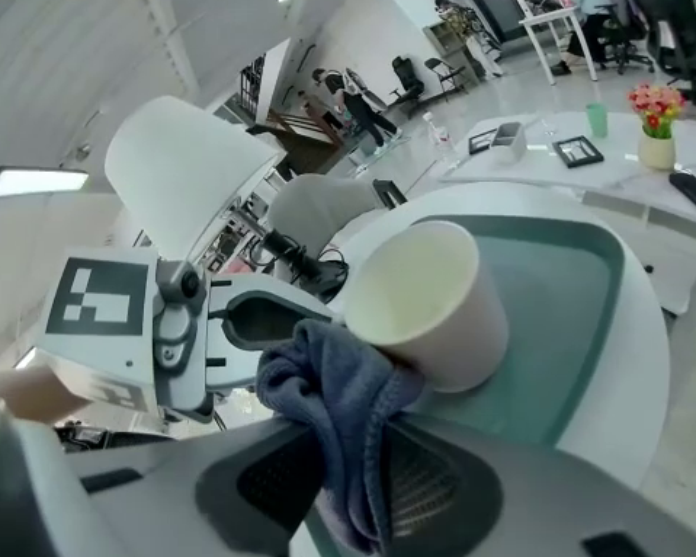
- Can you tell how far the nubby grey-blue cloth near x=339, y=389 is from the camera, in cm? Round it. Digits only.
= 9
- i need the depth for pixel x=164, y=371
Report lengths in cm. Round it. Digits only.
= 10
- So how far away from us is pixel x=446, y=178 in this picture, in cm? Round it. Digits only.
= 79
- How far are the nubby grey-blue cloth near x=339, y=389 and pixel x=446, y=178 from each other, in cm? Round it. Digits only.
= 91
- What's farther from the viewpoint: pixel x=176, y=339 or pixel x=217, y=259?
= pixel x=217, y=259
